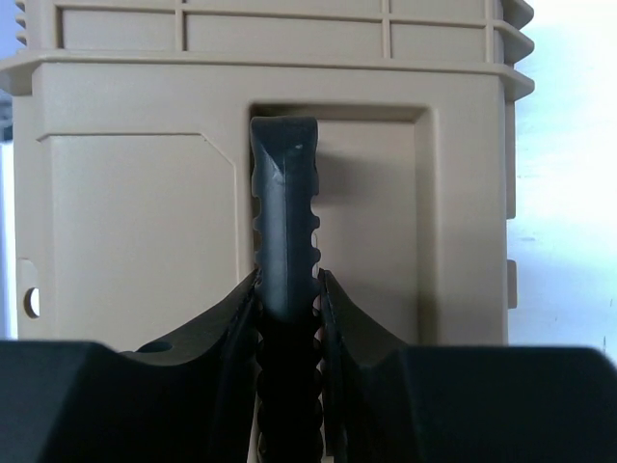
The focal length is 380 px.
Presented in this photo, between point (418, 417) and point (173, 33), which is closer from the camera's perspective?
point (418, 417)

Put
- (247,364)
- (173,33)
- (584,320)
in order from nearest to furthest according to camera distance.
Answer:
(247,364), (173,33), (584,320)

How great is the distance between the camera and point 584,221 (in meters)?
0.339

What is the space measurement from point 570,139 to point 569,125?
0.041ft

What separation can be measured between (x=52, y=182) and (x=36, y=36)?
0.055 m

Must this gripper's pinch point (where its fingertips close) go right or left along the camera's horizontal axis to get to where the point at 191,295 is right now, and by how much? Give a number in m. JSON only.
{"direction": "left", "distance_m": 0.042}

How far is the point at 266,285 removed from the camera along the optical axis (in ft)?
0.359

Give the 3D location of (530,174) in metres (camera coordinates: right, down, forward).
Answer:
(0.211, -0.060, 0.355)

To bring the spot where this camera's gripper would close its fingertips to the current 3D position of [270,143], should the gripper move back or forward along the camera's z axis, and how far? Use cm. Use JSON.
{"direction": "back", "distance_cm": 4.2}

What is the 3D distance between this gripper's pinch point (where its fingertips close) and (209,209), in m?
0.044

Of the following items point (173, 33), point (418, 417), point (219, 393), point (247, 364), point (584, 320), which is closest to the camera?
point (418, 417)

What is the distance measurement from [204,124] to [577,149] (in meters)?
0.346

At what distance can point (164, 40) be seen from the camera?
0.146 meters

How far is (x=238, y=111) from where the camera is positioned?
0.148 m

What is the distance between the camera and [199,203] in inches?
5.96

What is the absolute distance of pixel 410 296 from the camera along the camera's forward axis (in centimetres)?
18.4

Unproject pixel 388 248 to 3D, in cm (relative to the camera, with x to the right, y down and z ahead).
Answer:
(3.8, 0.5, 18.0)

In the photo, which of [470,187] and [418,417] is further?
[470,187]

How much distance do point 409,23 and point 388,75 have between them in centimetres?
2.4

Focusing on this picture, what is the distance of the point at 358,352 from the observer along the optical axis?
72 millimetres

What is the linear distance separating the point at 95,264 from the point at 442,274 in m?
0.151

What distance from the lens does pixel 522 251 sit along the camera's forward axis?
0.360 metres

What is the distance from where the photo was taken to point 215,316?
96mm

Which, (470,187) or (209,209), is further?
(470,187)

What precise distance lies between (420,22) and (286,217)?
0.370ft

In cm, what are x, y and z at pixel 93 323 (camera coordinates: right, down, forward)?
(-8.9, 3.6, 15.6)

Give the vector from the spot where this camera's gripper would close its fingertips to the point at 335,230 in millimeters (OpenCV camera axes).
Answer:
(19, -20, 22)
